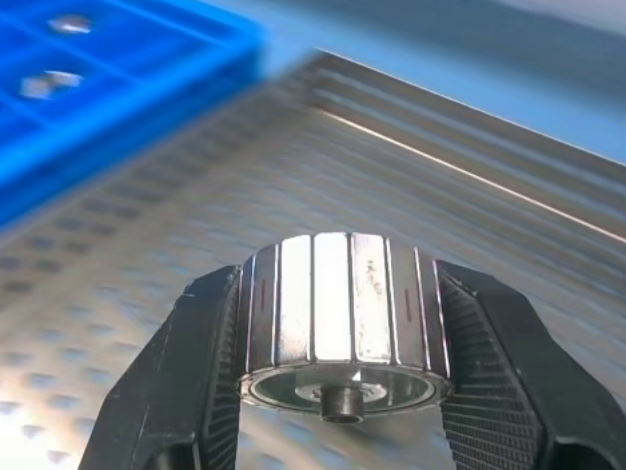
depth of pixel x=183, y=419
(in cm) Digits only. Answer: 6
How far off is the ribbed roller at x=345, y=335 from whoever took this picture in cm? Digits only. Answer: 8
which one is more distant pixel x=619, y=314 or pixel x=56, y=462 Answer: pixel x=619, y=314
